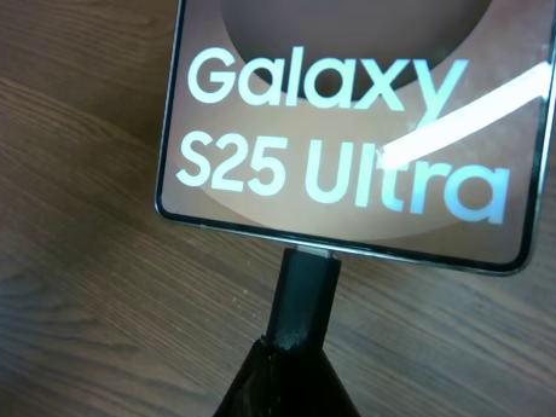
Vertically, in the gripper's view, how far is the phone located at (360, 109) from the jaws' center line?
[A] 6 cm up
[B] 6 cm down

[A]

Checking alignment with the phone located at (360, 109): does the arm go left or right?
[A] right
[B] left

[A]

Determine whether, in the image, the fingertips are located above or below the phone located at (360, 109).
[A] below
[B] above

[A]

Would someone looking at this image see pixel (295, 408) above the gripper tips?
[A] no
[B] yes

[A]

